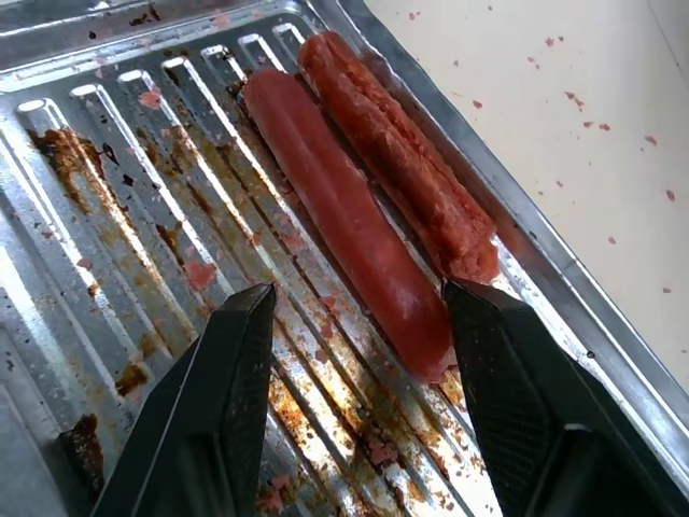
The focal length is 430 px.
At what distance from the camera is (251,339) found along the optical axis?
8.4 cm

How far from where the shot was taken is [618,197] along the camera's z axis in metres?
0.148

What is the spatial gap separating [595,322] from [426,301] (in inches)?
2.16

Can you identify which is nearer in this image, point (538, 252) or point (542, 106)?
point (538, 252)

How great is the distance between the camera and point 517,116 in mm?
151

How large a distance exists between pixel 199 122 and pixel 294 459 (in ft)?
0.297

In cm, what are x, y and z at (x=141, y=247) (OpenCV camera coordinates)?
(-4.7, -0.3, 10.2)

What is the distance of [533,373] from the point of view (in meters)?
0.063

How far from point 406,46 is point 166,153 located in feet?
0.300

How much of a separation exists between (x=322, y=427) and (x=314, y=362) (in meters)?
0.015

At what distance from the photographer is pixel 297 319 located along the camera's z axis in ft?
0.348

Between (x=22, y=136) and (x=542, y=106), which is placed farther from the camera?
(x=542, y=106)

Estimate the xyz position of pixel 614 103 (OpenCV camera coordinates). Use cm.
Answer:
(11.1, -6.3, 16.7)

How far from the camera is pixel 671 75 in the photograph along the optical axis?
18.1 centimetres

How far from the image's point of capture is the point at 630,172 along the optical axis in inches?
6.07

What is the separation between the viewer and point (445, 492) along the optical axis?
0.101 m

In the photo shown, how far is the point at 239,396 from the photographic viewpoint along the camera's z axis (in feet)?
0.221

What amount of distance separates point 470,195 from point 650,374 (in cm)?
7.1

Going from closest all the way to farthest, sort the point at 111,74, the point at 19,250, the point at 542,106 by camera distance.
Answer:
the point at 19,250, the point at 111,74, the point at 542,106

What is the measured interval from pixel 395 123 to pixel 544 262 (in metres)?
0.060

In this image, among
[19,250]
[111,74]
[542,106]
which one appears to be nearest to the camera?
[19,250]

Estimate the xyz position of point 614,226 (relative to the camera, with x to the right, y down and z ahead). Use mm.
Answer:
(94, -11, 142)
